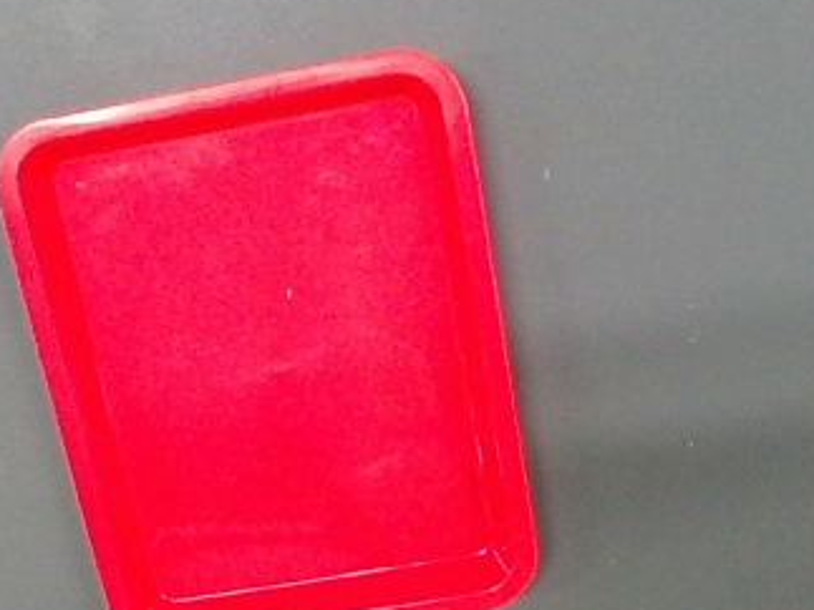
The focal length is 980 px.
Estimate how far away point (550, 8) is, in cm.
53.8
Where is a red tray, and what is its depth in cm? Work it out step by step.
Position in the image: (253, 260)
Opposite edges: (51, 397), (501, 319)
Span in pixels = √((501 - 51)² + (397 - 319)²) = 457 px
Real span ≈ 26.7 cm
Depth = focal length · real span / span in pixels = 980 · 26.7 / 457 = 57.3 cm
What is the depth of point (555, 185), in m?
0.561
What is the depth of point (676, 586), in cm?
61.7
